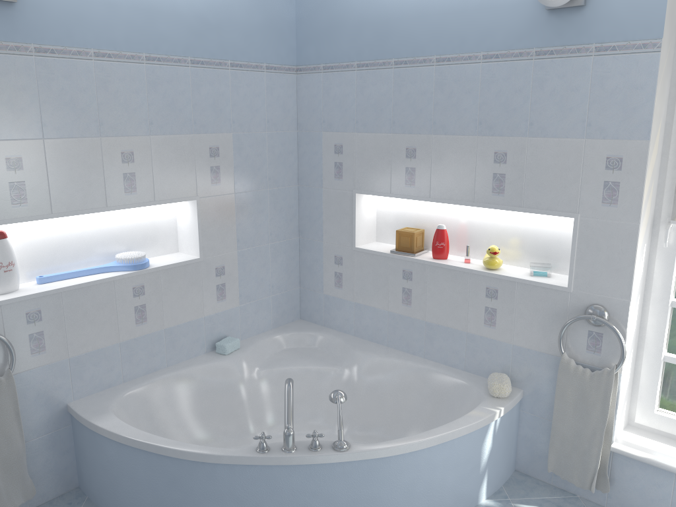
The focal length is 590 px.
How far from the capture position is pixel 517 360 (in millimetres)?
2876

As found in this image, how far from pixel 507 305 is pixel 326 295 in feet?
4.00

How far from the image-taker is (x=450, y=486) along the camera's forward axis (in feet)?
8.48

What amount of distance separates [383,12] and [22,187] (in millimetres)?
1927

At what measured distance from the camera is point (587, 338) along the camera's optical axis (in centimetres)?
262

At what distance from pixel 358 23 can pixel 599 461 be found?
8.10 ft

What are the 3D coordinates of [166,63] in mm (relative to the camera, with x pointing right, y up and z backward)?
(-840, 927, -2859)

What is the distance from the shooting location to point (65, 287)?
8.70ft

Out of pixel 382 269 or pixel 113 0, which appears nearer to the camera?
pixel 113 0

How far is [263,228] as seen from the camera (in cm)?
350

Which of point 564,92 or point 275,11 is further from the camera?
point 275,11

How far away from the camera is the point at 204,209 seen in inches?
125

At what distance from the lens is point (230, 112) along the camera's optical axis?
3.19 meters

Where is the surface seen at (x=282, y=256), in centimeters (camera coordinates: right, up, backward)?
(-34, -2, -366)

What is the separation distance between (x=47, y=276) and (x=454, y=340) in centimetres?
203

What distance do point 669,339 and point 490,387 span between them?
807 mm

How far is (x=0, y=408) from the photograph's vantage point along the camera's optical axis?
2.46 metres

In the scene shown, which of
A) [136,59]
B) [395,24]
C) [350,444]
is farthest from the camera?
[395,24]

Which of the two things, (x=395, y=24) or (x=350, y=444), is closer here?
(x=350, y=444)

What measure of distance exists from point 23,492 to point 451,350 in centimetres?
213

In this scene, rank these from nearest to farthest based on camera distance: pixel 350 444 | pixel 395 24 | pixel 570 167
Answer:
1. pixel 350 444
2. pixel 570 167
3. pixel 395 24

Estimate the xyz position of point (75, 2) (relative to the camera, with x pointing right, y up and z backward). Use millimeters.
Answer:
(-1121, 1070, -2500)

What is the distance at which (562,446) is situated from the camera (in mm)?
2732
